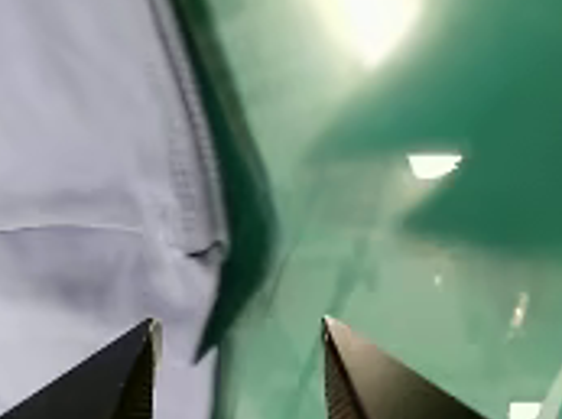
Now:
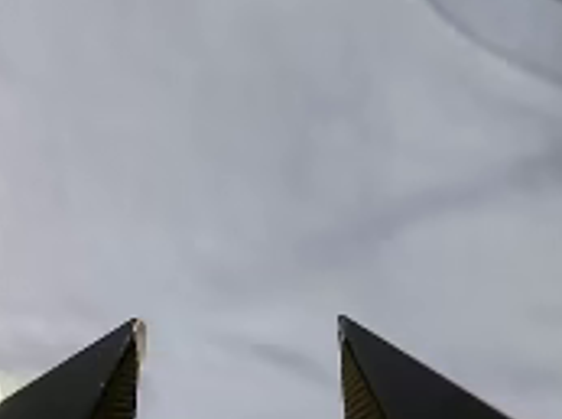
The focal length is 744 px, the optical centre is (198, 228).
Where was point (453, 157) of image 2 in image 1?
[120, 66]
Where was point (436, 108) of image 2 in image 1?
[73, 14]
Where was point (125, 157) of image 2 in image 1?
out of view
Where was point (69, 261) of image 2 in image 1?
out of view
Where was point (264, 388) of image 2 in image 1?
hidden
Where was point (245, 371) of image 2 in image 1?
hidden
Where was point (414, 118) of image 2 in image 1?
[61, 35]
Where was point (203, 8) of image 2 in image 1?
out of view
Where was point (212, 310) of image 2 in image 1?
[31, 318]
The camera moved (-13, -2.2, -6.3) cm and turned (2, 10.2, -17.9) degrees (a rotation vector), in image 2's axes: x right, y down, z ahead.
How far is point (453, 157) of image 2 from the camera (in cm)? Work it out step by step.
Same point in image 1: (120, 66)
Lens distortion: small
Without the rotation = (120, 66) rotated by (-2, -10.2, 17.9) degrees = (37, 51)
Parallax in x = 37 - 453 = -416 px
Pixels from centre = 37 - 198 = -161 px
Depth = (focal length * move right - pixels from centre * move ahead) / parallax = (744 * (-13) - (-161) * (-6.3)) / (-416) = (-9672 - 1014.3) / (-416) = -10686.3 / (-416) = 25.7 cm
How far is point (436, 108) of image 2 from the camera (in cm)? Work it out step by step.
Same point in image 1: (73, 14)
Lens distortion: small
Without the rotation = (73, 14) rotated by (-2, -10.2, 17.9) degrees = (7, -16)
Parallax in x = 7 - 436 = -429 px
Pixels from centre = 7 - 198 = -191 px
Depth = (focal length * move right - pixels from centre * move ahead) / parallax = (744 * (-13) - (-191) * (-6.3)) / (-429) = (-9672 - 1203.3) / (-429) = -10875.3 / (-429) = 25.4 cm
